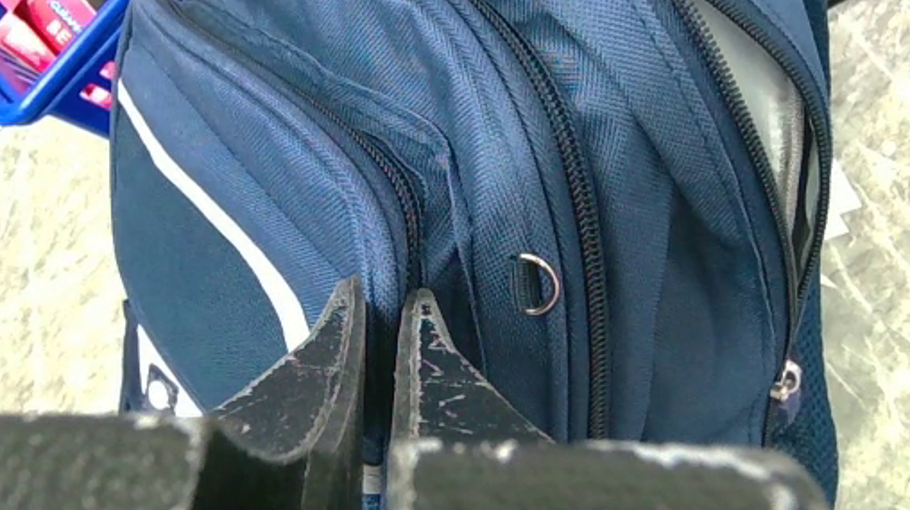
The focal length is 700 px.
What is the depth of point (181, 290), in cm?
20.7
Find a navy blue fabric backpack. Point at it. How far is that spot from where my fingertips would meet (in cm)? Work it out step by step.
Where the fingertips would meet: at (396, 302), depth ≈ 14.9 cm
Navy blue fabric backpack: at (507, 70), depth ≈ 15.2 cm
Ahead = object depth − fingertip depth = 15.2 − 14.9 = 0.3 cm
Right of the fingertips ≈ 2.4 cm
Down from the fingertips ≈ -5.0 cm
Distance = √(ahead² + right² + down²) = √(0.3² + 2.4² + (-5.0)²) = 5.6 cm
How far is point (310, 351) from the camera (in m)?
0.103
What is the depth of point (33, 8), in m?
0.411
